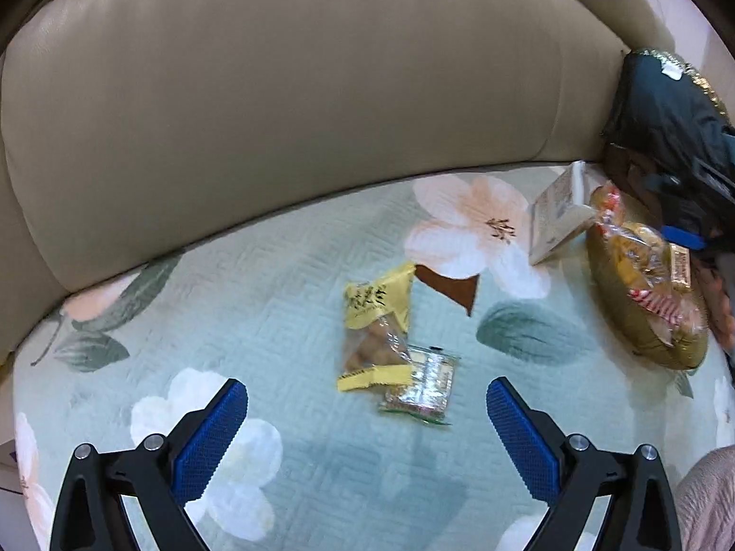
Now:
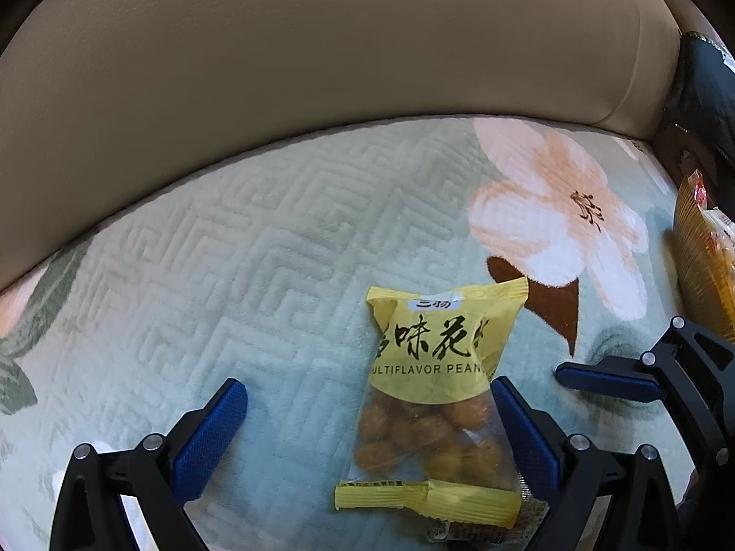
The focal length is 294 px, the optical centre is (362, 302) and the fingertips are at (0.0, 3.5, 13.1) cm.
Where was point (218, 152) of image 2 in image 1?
[263, 210]
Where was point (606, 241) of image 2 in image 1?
[514, 249]
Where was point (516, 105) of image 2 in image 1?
[453, 161]
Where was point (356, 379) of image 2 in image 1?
[340, 325]
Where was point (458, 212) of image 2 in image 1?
[398, 241]
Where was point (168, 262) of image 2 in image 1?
[237, 270]
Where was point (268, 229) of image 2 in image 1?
[294, 253]
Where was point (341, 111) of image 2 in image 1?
[331, 182]
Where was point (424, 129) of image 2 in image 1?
[381, 193]
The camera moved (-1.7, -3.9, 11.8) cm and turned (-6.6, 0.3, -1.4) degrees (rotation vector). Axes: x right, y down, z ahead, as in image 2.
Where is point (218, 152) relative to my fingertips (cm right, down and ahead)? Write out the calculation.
In image 1: (263, 210)
Lens distortion: too large to triangulate
Depth by eye ≈ 13.1 cm
Right of the camera ≈ -7.9 cm
Down from the camera ≈ -8.2 cm
Offset = (right, down, depth) - fingertips = (-7.9, -8.2, 13.1) - (0.0, 3.5, 13.1) = (-7.9, -11.7, 0.0) cm
Is that point where the fingertips would close? no
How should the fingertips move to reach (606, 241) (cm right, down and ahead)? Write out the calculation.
In image 1: (514, 249)
Lens distortion: too large to triangulate
Depth by eye ≈ 15.6 cm
Right of the camera ≈ 17.9 cm
Down from the camera ≈ -4.5 cm
Offset = (right, down, depth) - fingertips = (17.9, -4.5, 15.6) - (0.0, 3.5, 13.1) = (17.9, -8.0, 2.5) cm
Is that point where the fingertips would close? no
